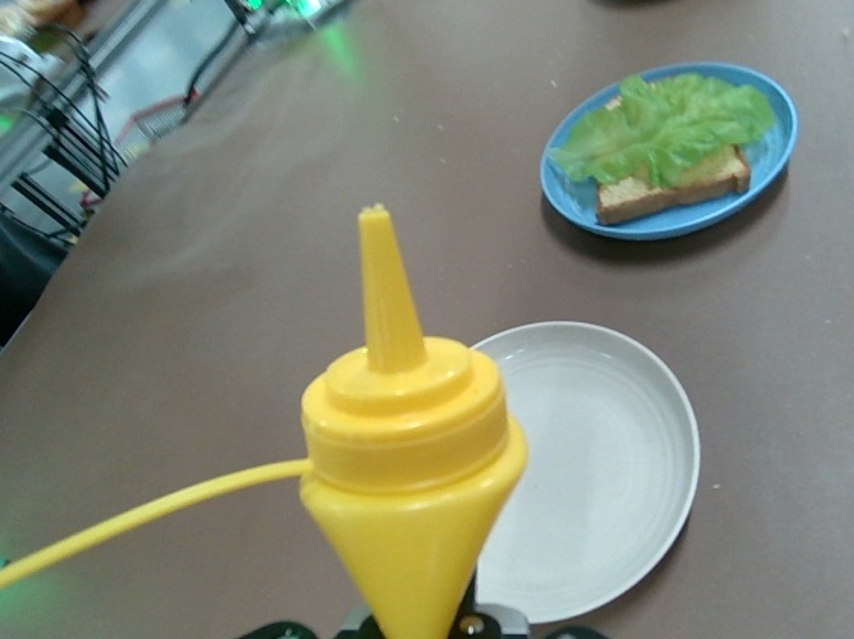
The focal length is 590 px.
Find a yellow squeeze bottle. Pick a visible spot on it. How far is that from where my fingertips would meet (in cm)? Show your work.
Where the fingertips would meet: at (449, 582), depth ≈ 16.4 cm
Yellow squeeze bottle: at (417, 452), depth ≈ 10.6 cm
Forward = object depth - fingertip depth = 10.6 - 16.4 = -5.8 cm
Right of the fingertips ≈ -0.2 cm
Down from the fingertips ≈ -4.4 cm
Straight-line distance = sqrt(forward^2 + right^2 + down^2) = sqrt((-5.8)^2 + (-0.2)^2 + (-4.4)^2) = 7.3 cm
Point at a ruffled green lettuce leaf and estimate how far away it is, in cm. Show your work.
Pixel: (672, 122)
Edge pixels: (571, 130), (766, 130)
Apparent size = 766 - 571 = 195 px
Actual size ≈ 15.0 cm
Distance = focal length * actual size / apparent size = 590 * 15.0 / 195 = 45.4 cm
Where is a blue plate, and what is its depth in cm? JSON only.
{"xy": [573, 198], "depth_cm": 47.9}
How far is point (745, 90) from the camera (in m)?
0.446
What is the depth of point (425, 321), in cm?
49.2
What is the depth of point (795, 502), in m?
0.318
